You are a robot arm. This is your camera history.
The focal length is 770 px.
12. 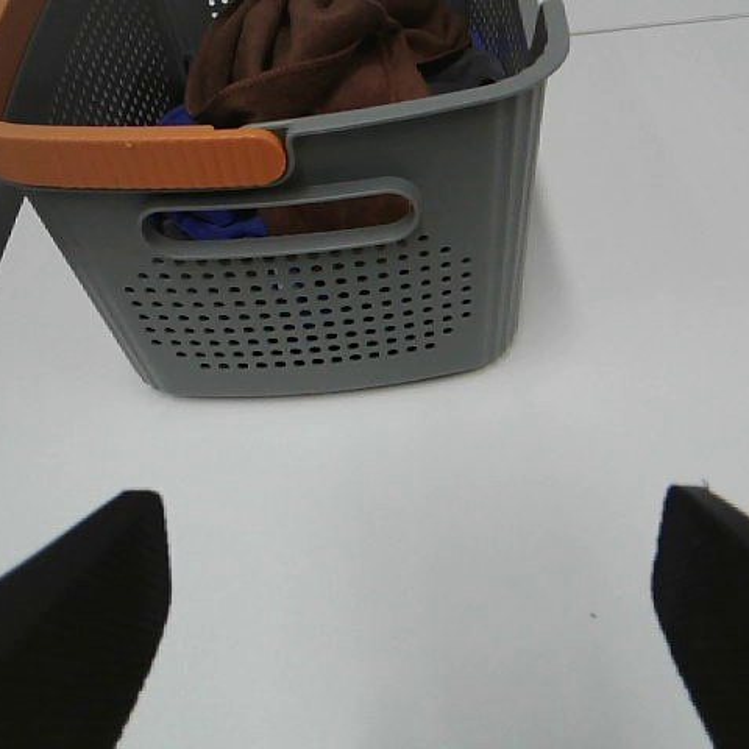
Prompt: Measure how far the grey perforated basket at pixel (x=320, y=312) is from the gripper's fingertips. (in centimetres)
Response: The gap between the jaw tips and the grey perforated basket at pixel (x=320, y=312) is about 27.8cm.

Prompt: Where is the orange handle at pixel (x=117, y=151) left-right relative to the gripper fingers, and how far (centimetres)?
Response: To line the gripper up with the orange handle at pixel (x=117, y=151), it needs to move 11.1cm to the left.

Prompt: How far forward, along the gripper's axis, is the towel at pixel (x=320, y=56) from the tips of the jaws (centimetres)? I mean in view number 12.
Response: In the gripper's forward direction, the gap from the tips to the towel at pixel (x=320, y=56) measures 34.3cm.

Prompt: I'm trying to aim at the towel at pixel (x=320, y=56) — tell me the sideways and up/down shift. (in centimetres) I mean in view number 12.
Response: In the plane normal to the approach direction, the tool must move to align with the towel at pixel (x=320, y=56) by 4.3cm to the left and 6.7cm up.

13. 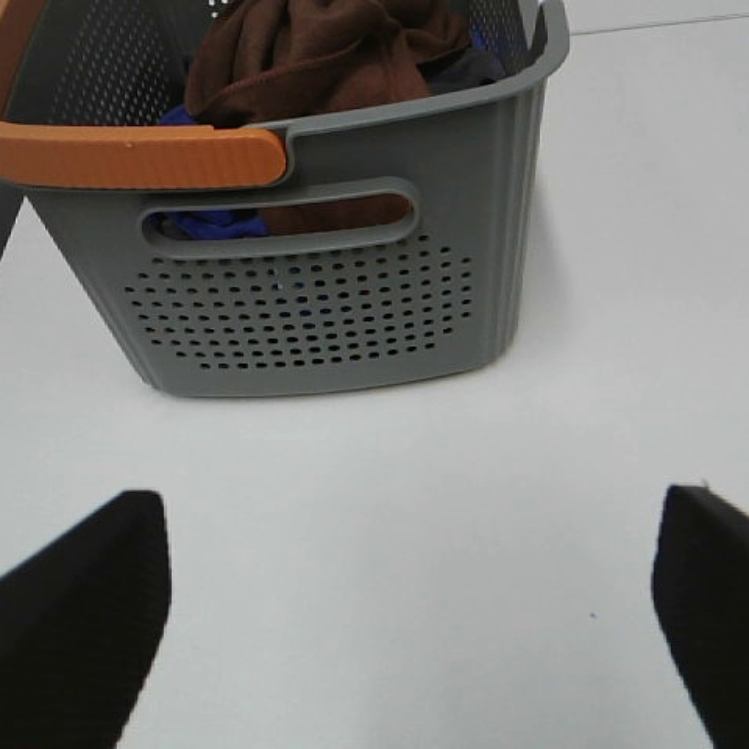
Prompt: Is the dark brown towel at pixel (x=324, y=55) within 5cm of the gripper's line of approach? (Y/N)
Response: N

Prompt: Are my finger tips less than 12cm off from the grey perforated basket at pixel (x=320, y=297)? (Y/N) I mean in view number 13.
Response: N

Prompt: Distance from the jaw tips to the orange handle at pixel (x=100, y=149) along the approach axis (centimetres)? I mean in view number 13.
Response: The orange handle at pixel (x=100, y=149) lies ahead of the gripper tips, along the gripper axis, by 20.9cm.

